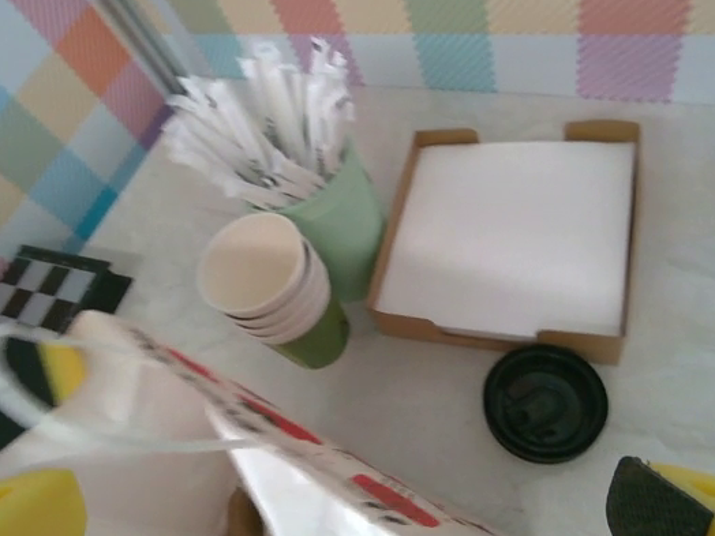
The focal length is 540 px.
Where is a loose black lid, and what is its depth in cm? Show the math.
Pixel: (545, 401)
Edge pixels: (499, 358), (589, 448)
Apparent span = sqrt((589 - 499)**2 + (448 - 358)**2) = 127 px
Actual span ~ 9.0 cm
Depth = focal length * actual span / apparent span = 540 * 9.0 / 127 = 38.3 cm
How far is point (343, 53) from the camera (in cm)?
66.5
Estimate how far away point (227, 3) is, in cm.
67.6
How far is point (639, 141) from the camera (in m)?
0.471
